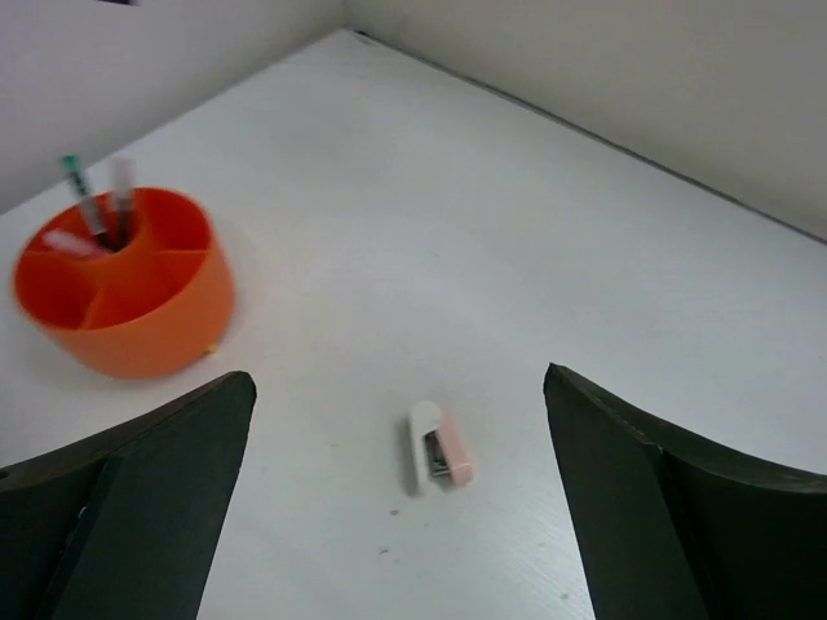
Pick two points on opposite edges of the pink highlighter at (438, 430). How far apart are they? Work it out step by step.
True span: about 5.4 cm
Endpoints: (435, 403), (444, 476)
Span in pixels = sqrt((444 - 435)^2 + (476 - 403)^2) = 74 px
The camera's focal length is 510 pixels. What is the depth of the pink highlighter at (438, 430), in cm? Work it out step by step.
Distance = focal length * true span / span in pixels = 510 * 5.4 / 74 = 37.2 cm
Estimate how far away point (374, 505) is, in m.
0.374
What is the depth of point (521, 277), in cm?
49.8
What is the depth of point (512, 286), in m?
0.492
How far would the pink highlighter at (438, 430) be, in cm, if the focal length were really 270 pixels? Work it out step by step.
Distance = focal length * true span / span in pixels = 270 * 5.4 / 74 = 19.7 cm
